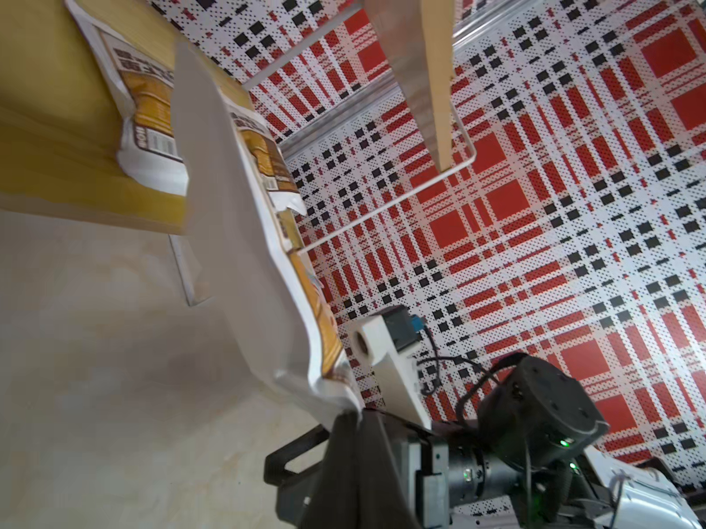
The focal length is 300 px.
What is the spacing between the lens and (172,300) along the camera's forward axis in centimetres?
35.0

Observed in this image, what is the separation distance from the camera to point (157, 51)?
228mm

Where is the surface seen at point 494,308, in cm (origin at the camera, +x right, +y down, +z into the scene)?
(32.7, 9.6, 68.7)

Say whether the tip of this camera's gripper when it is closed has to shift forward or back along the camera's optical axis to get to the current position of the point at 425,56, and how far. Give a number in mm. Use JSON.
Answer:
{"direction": "forward", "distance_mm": 40}

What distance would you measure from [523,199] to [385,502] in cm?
73.7

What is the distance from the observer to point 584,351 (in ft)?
2.085

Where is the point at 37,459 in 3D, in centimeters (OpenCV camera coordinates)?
(-21.7, 12.5, 20.7)

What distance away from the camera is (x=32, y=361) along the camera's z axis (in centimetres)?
22.3

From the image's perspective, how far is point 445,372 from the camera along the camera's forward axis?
722 millimetres

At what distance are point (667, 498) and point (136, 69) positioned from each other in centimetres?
57.5

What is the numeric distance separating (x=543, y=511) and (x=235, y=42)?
27.92 inches

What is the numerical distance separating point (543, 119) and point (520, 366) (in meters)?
0.639

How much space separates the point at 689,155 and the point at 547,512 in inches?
28.74

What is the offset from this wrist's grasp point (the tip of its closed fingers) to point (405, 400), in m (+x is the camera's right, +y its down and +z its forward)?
(0.040, 0.049, 0.134)

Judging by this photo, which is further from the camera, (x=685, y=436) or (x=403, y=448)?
(x=685, y=436)

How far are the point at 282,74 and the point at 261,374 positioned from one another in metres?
0.655

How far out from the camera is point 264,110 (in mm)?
680

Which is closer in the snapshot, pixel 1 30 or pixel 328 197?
pixel 1 30

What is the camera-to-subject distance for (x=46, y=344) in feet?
0.766

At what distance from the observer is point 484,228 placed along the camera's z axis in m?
0.691

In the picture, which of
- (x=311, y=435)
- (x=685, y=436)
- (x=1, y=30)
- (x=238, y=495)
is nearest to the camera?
(x=1, y=30)

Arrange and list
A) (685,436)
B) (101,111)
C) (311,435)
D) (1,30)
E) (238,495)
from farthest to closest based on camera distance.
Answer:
(685,436)
(238,495)
(311,435)
(101,111)
(1,30)

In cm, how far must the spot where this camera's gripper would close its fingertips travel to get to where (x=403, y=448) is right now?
11.5

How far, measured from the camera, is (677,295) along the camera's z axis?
1.931 feet

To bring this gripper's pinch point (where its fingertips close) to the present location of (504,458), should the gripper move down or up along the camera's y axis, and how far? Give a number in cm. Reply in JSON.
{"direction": "down", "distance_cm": 8.8}

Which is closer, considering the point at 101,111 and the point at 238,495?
the point at 101,111

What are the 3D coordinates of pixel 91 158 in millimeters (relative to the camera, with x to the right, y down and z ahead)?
(-129, -49, 147)
